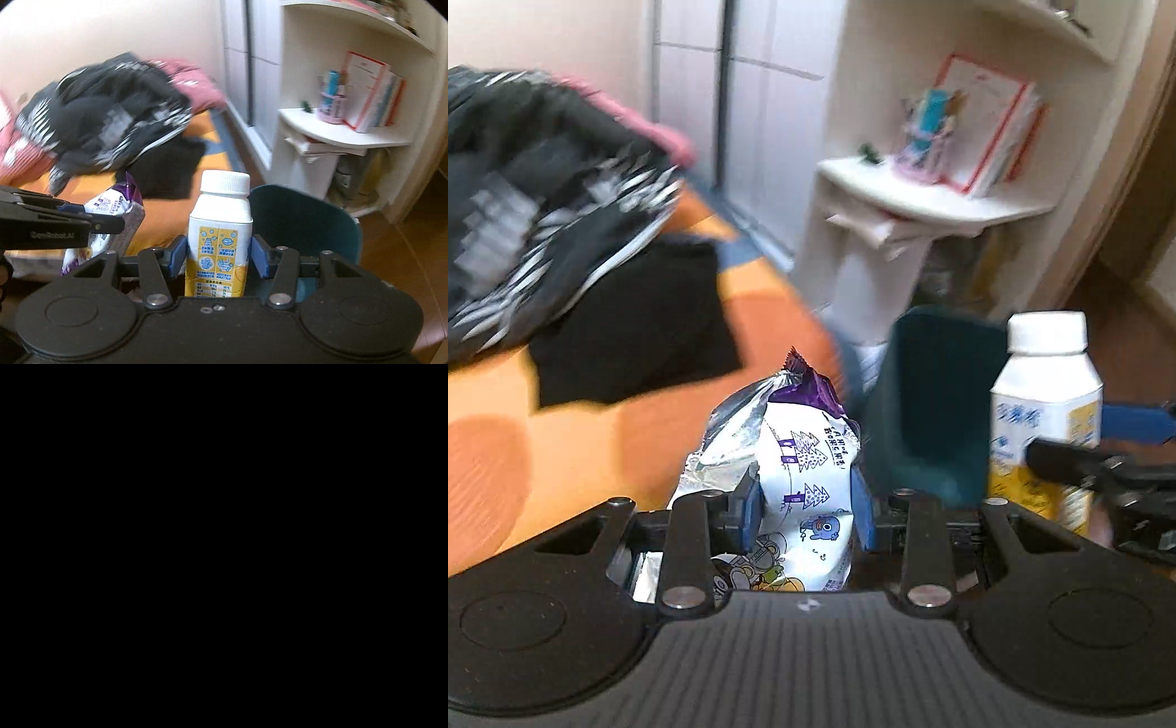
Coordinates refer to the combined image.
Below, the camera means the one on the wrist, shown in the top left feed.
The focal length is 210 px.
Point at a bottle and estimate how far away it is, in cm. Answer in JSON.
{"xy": [220, 232], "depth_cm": 12.1}
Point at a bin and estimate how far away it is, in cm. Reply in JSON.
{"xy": [308, 224], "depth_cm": 40.2}
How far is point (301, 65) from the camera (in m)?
0.602
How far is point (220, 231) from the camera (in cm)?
12.1
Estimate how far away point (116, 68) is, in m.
0.509
